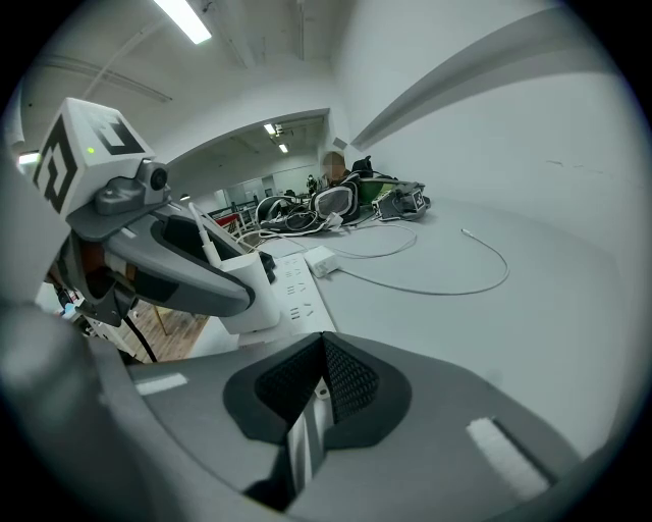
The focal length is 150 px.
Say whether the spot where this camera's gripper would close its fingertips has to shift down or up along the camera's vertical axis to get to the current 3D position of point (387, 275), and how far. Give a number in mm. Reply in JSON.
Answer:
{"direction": "up", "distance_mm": 25}

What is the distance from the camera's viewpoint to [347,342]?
0.091 m

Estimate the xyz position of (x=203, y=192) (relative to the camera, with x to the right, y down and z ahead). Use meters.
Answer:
(-4.367, -2.310, 4.310)

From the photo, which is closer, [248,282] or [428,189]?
[248,282]

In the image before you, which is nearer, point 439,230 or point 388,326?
point 388,326

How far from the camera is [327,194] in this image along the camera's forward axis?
0.505 meters

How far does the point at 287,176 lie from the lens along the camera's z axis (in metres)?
4.784

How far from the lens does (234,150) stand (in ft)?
13.325

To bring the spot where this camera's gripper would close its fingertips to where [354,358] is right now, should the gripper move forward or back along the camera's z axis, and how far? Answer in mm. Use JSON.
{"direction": "back", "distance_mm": 36}

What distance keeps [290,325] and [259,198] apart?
5778 millimetres

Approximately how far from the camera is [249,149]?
13.713 ft

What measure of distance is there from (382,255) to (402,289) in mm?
105

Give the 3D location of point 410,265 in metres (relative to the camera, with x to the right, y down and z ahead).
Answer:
(0.139, 0.014, 0.236)

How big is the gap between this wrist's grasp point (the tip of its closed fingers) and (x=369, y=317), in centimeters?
7.9

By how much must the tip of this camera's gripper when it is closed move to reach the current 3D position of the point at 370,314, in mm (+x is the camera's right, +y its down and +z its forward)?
(57, 12, 59)

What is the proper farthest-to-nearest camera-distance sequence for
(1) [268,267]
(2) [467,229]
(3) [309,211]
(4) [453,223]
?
(3) [309,211]
(4) [453,223]
(2) [467,229]
(1) [268,267]

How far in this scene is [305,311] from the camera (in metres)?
0.150

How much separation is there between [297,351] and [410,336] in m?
0.112

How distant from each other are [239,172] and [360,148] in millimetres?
4348

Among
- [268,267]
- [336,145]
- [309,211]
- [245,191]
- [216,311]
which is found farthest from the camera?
[245,191]

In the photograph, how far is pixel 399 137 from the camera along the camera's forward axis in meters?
1.143

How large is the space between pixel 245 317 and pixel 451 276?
263 millimetres

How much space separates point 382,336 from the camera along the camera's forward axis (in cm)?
13.6

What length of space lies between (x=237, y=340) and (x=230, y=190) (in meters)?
6.112

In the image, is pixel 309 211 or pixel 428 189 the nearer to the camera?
pixel 309 211

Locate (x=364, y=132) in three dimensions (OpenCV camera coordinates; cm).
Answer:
(46.9, -156.9, 157.2)

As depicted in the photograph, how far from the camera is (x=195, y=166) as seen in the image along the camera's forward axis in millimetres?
3840
